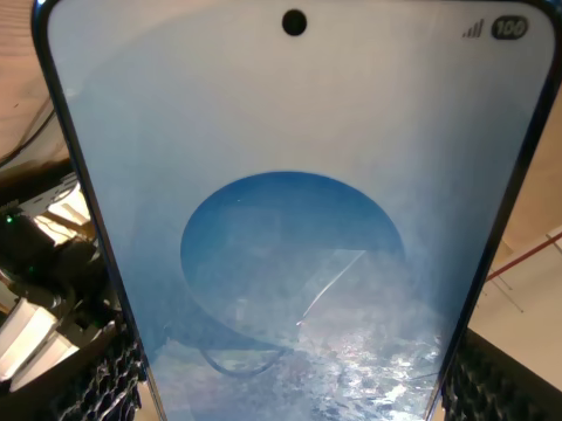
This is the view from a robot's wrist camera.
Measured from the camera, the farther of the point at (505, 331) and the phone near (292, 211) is the point at (505, 331).
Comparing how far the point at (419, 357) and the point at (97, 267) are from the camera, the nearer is the point at (419, 357).
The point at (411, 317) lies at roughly 0.080m from the camera.
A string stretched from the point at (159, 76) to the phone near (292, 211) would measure 0.032m.
